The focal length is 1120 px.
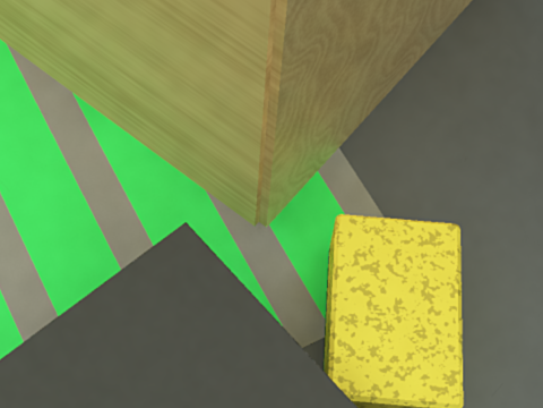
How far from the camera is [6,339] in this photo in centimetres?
55.3

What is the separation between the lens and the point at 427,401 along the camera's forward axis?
0.507m

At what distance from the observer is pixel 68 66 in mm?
600

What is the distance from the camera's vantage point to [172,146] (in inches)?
23.04

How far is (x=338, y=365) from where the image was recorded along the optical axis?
513 mm

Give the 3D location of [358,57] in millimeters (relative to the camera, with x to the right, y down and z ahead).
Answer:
(42, -71, 542)

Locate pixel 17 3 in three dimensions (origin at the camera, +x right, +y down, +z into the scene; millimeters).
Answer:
(-134, -105, 585)

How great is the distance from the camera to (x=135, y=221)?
587mm

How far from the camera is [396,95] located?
0.632m

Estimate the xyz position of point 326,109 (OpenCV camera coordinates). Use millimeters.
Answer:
(27, -46, 551)

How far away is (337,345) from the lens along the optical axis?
517mm

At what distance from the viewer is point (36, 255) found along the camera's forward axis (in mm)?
575
